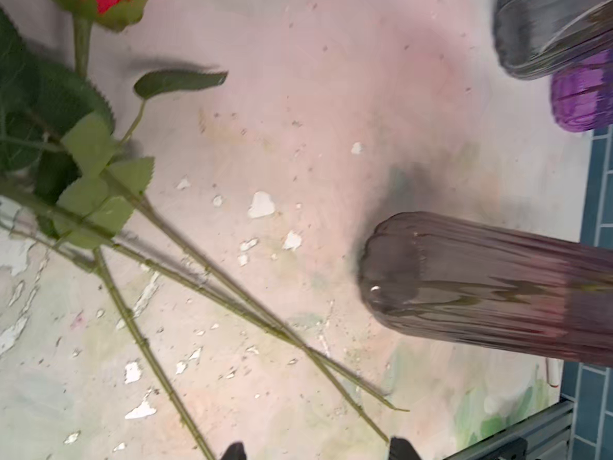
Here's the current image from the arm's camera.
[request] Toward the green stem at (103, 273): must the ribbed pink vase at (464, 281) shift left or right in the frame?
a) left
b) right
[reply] a
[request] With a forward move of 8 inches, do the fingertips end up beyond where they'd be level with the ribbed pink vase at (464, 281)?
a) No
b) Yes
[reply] b
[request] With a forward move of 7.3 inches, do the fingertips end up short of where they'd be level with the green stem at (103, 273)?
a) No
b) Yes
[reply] a
